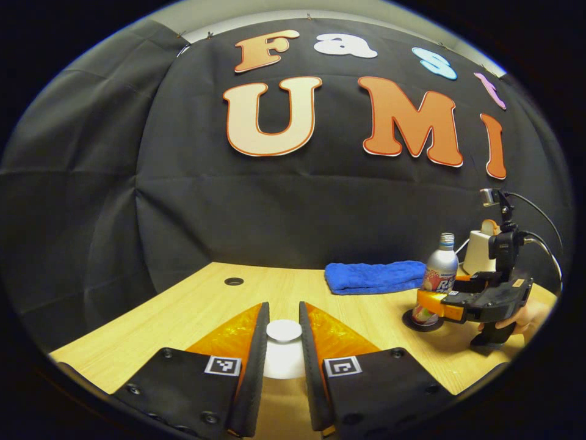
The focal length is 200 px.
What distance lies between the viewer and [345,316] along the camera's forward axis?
35.0 cm

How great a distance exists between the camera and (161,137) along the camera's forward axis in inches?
20.98

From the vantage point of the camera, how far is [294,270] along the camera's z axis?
0.641m

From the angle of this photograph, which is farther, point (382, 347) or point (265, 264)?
point (265, 264)

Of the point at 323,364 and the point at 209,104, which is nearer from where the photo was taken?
the point at 323,364

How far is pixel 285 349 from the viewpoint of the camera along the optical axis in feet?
0.280

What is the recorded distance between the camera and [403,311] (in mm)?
336

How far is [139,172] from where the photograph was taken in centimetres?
52.5

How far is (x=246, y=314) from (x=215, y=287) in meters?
0.424

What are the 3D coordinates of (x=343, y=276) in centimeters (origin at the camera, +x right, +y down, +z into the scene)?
(14.4, 17.7, 51.1)

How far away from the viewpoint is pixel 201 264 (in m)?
0.663

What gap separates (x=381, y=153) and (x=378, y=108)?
0.544 feet

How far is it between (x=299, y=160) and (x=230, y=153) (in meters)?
0.224

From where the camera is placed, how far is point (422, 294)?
10.69 inches

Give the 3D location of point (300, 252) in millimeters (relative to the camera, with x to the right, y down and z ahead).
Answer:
(26, 119, 632)

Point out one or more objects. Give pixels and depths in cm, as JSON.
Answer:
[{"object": "lid", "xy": [284, 330], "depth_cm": 10.0}]

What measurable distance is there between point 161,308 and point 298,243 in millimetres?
452

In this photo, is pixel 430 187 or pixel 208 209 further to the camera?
pixel 208 209
